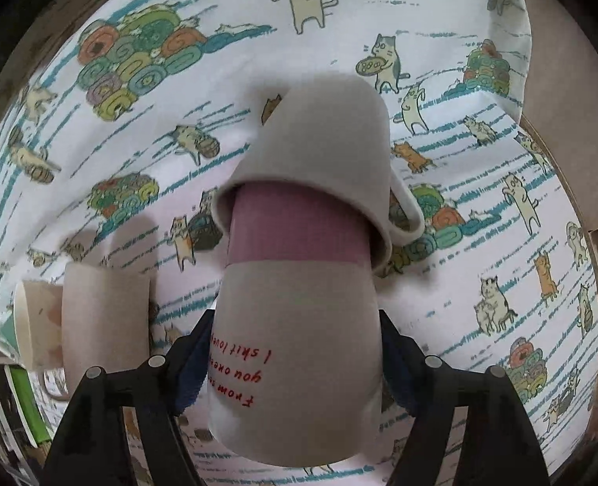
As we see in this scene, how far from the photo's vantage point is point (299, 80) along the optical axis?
13.9cm

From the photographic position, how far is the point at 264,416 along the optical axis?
6.0 centimetres

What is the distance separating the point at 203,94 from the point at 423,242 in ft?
0.547

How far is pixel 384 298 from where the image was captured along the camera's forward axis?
0.135m

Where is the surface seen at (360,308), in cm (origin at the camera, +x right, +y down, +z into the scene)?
(2.1, 2.2, 7.9)

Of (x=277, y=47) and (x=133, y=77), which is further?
(x=277, y=47)

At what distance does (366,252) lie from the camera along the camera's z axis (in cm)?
9.0

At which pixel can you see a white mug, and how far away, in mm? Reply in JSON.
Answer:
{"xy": [295, 361], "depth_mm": 66}

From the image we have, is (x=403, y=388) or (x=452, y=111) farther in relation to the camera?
(x=452, y=111)

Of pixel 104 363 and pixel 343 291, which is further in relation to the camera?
pixel 104 363

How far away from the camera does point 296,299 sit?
7.2 centimetres

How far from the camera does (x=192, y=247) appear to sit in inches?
6.49

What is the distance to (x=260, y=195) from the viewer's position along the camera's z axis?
85mm

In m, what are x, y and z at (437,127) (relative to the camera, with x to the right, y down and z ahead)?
(0.126, -0.106, 0.176)

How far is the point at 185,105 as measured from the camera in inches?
4.79

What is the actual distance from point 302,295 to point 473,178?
6.35 inches

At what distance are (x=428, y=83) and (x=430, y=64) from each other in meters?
0.020

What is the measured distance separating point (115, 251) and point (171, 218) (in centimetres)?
7.8
